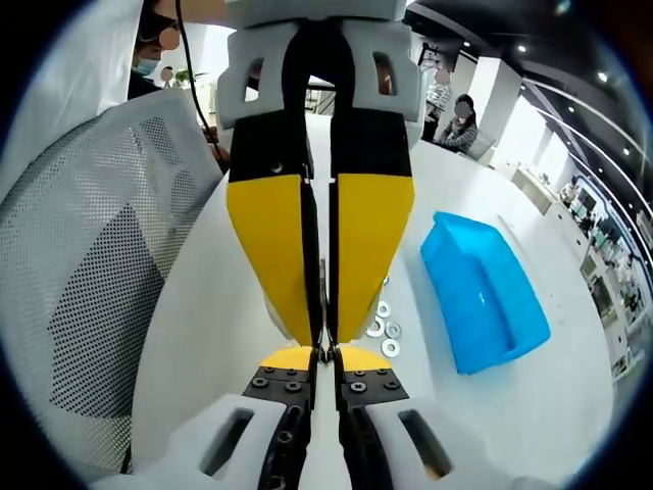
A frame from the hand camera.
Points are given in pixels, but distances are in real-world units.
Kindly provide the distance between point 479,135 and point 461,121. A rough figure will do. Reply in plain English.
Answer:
Estimated: 10 in.
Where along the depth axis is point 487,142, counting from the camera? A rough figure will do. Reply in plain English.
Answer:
That's 61 in.
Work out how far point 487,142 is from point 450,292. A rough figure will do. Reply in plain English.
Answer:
Around 91 in, point to point.
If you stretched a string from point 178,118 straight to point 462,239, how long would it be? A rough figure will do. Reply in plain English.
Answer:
The distance is about 15 in.
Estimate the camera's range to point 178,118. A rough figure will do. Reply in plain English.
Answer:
Approximately 7 in.
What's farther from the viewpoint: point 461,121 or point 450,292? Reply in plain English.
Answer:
My answer is point 461,121.
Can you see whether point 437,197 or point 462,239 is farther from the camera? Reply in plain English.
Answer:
Farther: point 437,197
